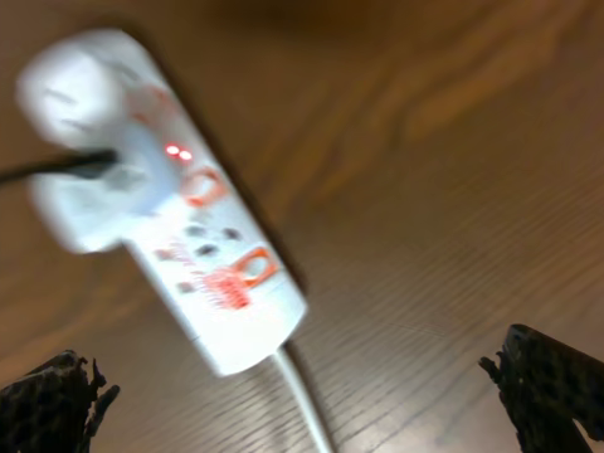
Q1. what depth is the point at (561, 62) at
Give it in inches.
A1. The camera is 9.7 inches from the point at (561, 62).

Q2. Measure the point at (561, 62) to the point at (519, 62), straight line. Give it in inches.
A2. I get 1.0 inches.

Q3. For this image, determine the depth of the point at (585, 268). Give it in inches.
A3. About 10.2 inches.

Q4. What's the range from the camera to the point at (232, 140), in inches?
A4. Estimated at 9.8 inches.

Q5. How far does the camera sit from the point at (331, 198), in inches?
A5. It's roughly 10.0 inches from the lens.

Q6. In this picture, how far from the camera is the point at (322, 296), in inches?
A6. About 10.2 inches from the camera.

